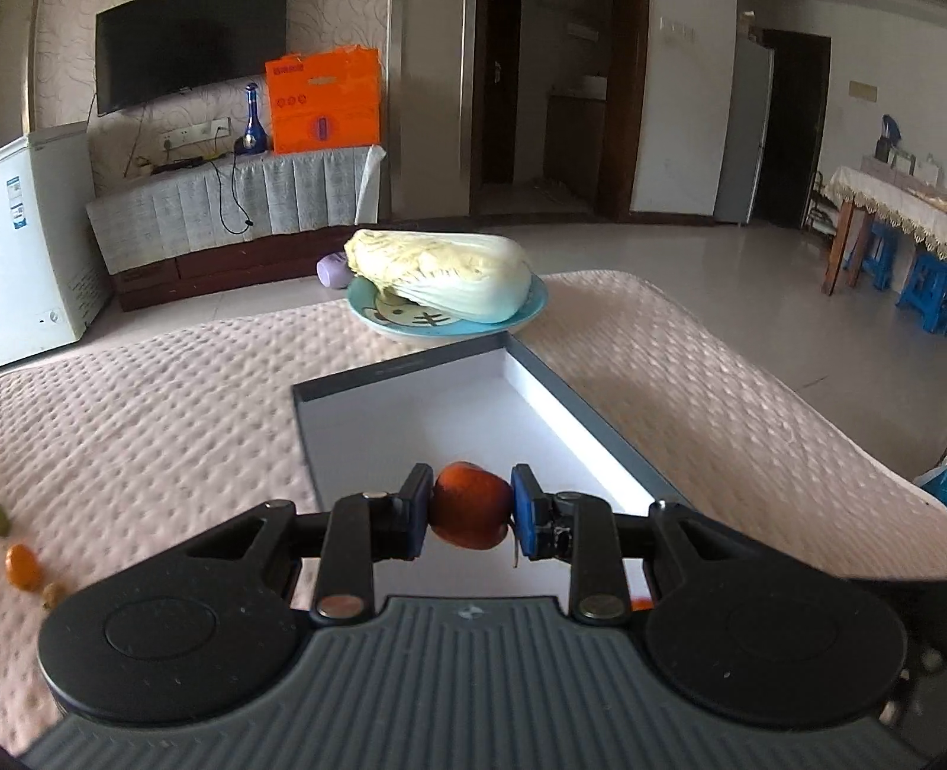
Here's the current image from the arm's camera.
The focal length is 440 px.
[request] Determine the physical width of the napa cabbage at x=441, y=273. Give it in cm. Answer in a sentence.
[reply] To grasp the napa cabbage at x=441, y=273, the gripper must open about 7.5 cm.
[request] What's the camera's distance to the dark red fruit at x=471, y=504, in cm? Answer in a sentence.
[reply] Looking through the camera, the dark red fruit at x=471, y=504 is about 13.4 cm away.
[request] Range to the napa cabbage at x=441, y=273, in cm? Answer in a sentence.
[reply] The z-distance from the camera to the napa cabbage at x=441, y=273 is 40.4 cm.
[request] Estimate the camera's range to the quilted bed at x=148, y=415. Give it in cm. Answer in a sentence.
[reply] From the lens, the quilted bed at x=148, y=415 is about 31.1 cm away.
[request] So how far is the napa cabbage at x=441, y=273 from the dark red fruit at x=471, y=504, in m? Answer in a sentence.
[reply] In the real scene, the napa cabbage at x=441, y=273 and the dark red fruit at x=471, y=504 are separated by 0.302 m, point to point.
